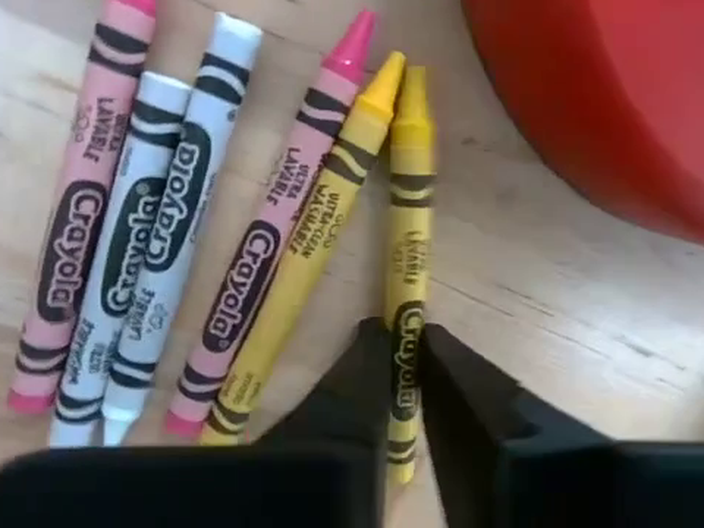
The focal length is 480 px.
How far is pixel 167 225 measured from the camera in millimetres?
89

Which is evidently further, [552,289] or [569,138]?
[552,289]

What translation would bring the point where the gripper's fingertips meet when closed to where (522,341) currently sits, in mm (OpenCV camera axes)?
(28, 0, 4)

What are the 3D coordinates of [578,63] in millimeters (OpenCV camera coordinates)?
(36, -32, 73)

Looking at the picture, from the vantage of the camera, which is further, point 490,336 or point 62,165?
point 490,336

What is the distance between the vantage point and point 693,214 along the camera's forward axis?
0.08 m

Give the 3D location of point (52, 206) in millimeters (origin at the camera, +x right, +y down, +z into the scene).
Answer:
(-57, -11, 91)

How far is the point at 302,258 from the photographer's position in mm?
95

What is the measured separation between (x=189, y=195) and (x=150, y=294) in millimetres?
22

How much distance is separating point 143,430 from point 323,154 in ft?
0.24

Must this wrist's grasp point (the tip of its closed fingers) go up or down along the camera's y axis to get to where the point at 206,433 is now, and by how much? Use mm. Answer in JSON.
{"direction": "down", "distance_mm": 20}

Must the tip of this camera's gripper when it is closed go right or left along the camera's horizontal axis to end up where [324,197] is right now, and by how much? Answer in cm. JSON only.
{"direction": "left", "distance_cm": 1.8}

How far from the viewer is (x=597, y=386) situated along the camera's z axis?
120mm

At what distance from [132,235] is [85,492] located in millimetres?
62

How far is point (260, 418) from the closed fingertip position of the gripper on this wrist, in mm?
39

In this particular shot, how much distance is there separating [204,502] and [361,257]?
7.0 centimetres

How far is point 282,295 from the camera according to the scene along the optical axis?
3.82 inches

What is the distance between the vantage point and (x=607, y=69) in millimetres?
71

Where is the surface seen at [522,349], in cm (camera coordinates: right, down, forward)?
(4.1, 2.1, 11.4)

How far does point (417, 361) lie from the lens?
101mm

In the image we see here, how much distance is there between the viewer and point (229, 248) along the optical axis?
0.10m

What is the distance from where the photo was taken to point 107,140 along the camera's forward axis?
0.09m
